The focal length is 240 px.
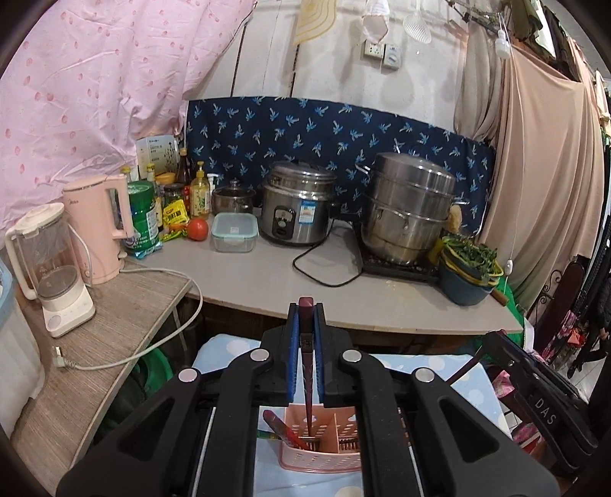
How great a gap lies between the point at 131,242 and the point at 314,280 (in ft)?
1.803

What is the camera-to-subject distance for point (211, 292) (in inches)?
20.73

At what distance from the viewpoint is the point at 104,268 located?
409 millimetres

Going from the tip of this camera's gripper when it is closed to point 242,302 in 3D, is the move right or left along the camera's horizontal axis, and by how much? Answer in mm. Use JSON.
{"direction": "left", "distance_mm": 146}

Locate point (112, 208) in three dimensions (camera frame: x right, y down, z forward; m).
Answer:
(-0.457, -0.094, 0.410)

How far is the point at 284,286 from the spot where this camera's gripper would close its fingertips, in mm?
476

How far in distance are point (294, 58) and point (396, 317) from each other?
110.5 centimetres

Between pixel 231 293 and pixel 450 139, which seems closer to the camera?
pixel 231 293

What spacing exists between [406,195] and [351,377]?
2.032 ft

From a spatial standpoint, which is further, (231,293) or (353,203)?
(353,203)

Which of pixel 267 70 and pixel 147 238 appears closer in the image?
pixel 147 238

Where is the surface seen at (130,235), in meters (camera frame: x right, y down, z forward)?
(-0.417, -0.029, 0.443)

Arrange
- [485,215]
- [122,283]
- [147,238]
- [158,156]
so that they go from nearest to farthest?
1. [122,283]
2. [147,238]
3. [158,156]
4. [485,215]

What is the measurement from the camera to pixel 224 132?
901mm

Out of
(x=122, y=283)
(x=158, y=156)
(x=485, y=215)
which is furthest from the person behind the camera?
(x=485, y=215)

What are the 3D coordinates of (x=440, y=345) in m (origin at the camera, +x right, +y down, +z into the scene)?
(0.486, 0.350, 0.698)

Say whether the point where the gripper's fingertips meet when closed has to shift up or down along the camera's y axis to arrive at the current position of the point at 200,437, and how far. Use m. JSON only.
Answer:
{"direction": "down", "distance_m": 0.024}

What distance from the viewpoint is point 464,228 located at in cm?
86.9

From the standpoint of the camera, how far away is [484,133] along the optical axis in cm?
77.0

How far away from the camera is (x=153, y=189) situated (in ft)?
1.817

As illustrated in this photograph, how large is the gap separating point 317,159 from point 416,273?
0.588 metres

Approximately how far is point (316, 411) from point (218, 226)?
1.999 ft

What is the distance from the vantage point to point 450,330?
0.516 metres

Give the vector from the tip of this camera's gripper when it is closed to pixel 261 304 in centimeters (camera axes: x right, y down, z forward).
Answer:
(-10.2, 9.5, 39.2)

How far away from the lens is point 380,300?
60.0cm

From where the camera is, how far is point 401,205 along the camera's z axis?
61.5cm

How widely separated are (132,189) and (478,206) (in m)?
1.288
